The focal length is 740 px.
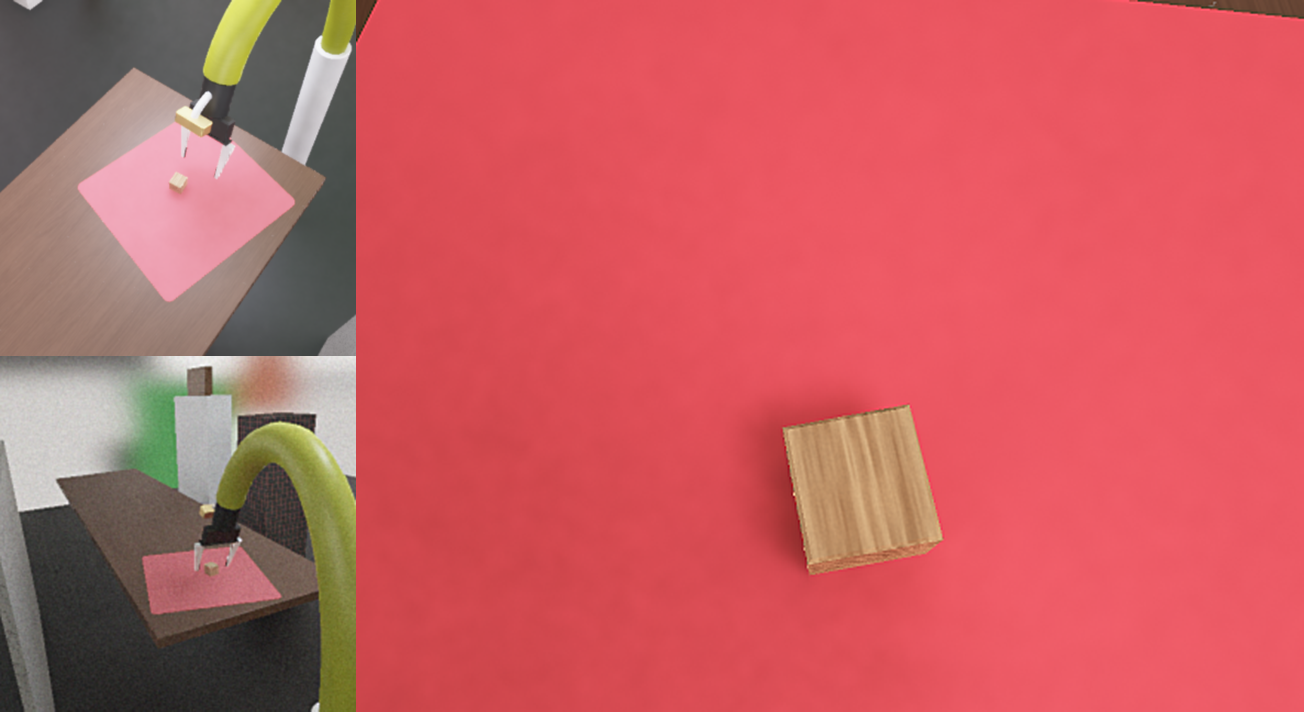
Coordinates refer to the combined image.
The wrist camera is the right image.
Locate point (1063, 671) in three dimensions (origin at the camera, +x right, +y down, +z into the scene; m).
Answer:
(0.053, 0.073, 0.174)

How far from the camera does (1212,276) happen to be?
21.1 cm

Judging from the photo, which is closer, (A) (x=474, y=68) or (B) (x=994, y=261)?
(B) (x=994, y=261)

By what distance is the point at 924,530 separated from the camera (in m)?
0.156

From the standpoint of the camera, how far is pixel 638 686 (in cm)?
17.0

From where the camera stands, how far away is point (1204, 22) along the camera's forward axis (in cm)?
24.3

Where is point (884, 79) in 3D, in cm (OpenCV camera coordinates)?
(1.6, -8.6, 23.4)

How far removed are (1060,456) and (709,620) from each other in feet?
0.315

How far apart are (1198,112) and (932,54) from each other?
8.0 centimetres

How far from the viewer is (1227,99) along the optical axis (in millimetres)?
232

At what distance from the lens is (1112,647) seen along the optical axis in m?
0.176

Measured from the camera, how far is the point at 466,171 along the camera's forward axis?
220 mm

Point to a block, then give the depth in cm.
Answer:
(860, 489), 15.9 cm

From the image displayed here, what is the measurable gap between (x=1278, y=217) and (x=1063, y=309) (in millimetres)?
68

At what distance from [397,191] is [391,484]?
0.092m

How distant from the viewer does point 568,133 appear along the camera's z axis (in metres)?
0.226
